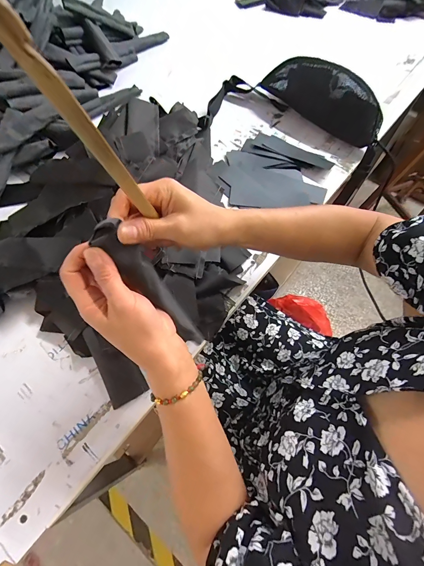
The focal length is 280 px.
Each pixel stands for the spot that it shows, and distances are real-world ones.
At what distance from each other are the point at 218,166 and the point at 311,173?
18.9cm

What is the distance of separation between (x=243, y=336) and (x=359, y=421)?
34.2cm

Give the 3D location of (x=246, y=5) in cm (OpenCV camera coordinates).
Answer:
(11.0, -88.6, 90.5)

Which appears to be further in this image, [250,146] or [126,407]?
[250,146]

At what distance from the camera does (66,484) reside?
340 millimetres

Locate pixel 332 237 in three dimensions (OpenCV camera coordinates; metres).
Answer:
(0.157, -0.059, 0.370)

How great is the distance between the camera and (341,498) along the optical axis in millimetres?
216

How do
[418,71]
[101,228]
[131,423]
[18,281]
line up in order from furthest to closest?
[418,71] > [18,281] > [131,423] > [101,228]

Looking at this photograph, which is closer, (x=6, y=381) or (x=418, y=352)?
(x=418, y=352)

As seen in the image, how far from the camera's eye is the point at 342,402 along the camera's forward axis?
0.28 meters

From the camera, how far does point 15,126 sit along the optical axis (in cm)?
52.4

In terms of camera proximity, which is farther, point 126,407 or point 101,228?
point 126,407

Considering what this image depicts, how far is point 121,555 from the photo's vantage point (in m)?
0.89

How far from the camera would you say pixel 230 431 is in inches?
19.84

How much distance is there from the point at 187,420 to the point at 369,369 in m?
0.19

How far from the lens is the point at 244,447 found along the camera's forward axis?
1.504 ft

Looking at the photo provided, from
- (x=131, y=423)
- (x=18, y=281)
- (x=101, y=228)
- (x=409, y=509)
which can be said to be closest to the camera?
(x=409, y=509)

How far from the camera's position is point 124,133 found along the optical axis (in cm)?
46.6

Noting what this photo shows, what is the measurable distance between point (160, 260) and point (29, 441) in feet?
0.96

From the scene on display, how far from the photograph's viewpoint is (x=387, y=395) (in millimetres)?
234

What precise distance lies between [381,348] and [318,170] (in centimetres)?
40.6

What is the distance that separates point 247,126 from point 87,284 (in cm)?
55.5

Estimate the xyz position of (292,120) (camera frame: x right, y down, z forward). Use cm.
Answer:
(18.7, -37.6, 65.6)
